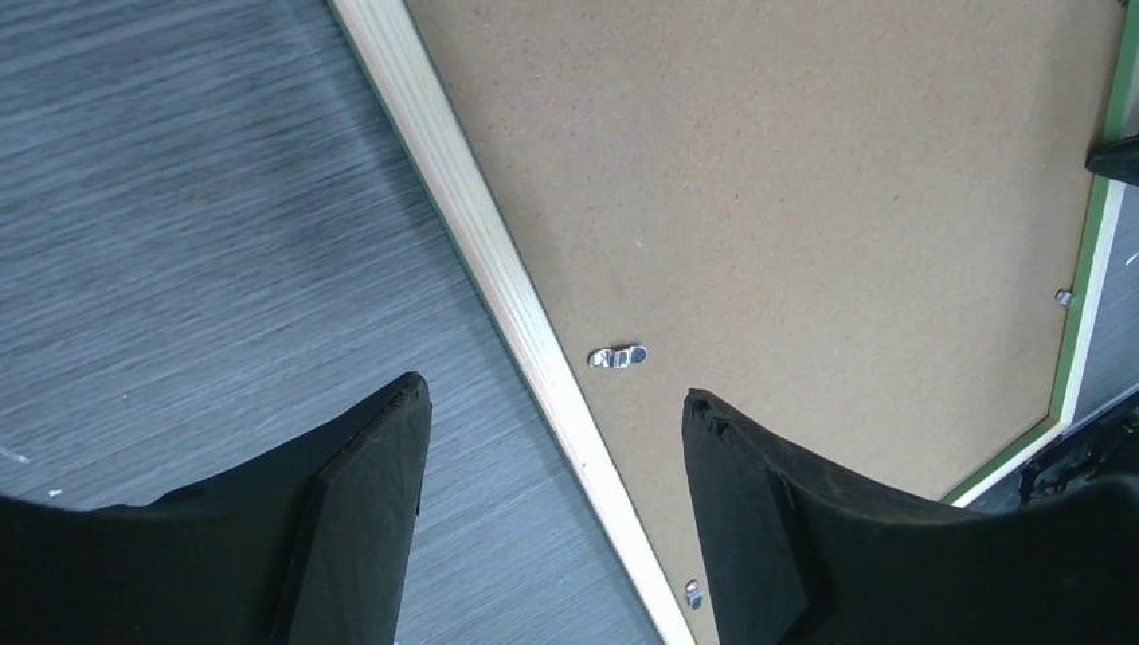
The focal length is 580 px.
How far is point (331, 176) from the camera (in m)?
0.17
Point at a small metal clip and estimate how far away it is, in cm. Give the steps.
Position in the image: (614, 356)
Opposite edges: (588, 361), (646, 354)
Span in pixels = √((646 - 588)² + (361 - 354)²) = 58 px
Real span ≈ 2.4 cm
Distance from the camera = focal length · real span / span in pixels = 580 · 2.4 / 58 = 24.0 cm
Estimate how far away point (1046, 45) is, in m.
0.25
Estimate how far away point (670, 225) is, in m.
0.21
